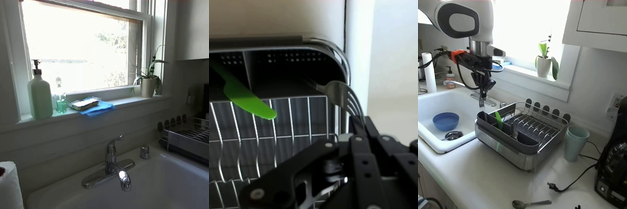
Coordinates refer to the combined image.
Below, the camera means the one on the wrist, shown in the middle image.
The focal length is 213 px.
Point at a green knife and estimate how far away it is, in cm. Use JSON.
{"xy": [246, 97], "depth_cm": 22.3}
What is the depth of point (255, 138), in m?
0.37
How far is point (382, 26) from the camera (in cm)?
51.7
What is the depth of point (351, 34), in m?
0.35
